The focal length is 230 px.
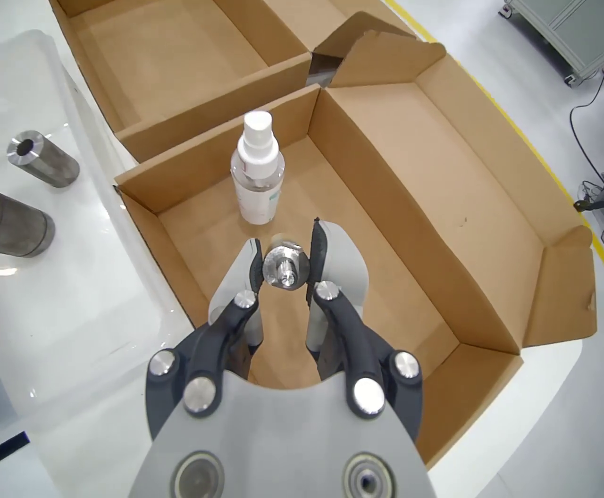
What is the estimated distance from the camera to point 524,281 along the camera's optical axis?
0.23 metres

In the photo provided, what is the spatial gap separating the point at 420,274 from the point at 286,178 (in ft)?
0.62

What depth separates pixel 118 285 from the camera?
22.1cm

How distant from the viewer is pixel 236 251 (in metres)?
0.24

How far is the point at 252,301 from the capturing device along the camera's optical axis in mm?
86

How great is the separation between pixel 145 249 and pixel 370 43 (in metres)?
0.27

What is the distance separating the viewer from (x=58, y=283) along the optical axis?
0.698 feet

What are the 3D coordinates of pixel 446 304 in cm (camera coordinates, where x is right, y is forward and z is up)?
(16.5, 23.5, -7.1)

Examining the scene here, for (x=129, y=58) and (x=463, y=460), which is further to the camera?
(x=129, y=58)

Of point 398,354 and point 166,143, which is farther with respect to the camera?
point 166,143

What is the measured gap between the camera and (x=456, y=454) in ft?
0.73

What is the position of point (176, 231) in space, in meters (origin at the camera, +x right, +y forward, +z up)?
(-0.124, 0.236, 0.008)

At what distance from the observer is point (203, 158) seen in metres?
0.21

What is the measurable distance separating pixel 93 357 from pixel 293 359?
192 millimetres

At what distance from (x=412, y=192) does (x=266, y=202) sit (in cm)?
13.6

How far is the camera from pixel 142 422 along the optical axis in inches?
7.71

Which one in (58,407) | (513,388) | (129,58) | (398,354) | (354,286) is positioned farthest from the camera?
(129,58)

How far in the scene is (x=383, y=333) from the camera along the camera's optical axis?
239 millimetres

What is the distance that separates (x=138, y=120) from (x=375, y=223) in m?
0.31

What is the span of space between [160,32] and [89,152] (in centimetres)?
27.0

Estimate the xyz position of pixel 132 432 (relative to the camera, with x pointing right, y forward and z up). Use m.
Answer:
(-0.149, 0.193, -0.180)

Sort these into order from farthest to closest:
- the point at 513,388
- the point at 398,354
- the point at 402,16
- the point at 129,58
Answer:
the point at 402,16, the point at 129,58, the point at 513,388, the point at 398,354

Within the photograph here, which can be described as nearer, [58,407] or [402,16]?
[58,407]
